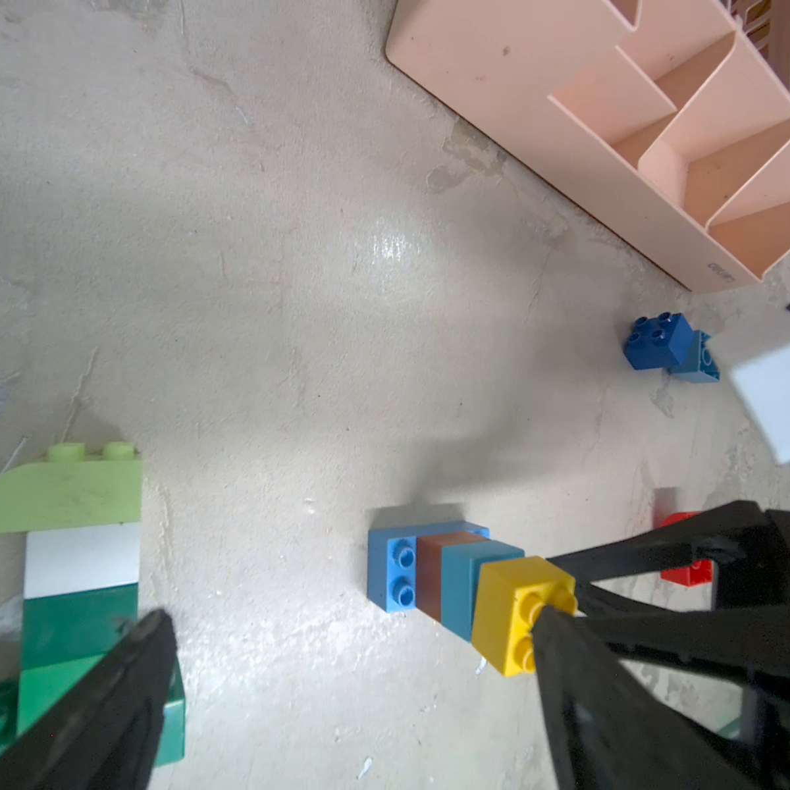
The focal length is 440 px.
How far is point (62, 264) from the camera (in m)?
0.166
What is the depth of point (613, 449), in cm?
31.2
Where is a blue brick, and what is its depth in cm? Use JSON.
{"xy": [659, 341], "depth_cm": 30.6}
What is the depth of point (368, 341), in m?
0.225
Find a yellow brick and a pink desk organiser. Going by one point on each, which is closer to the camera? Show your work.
Yellow brick: at (523, 585), depth ≈ 15.1 cm
Pink desk organiser: at (632, 97), depth ≈ 24.2 cm
Depths: 15.1 < 24.2
Closer: yellow brick
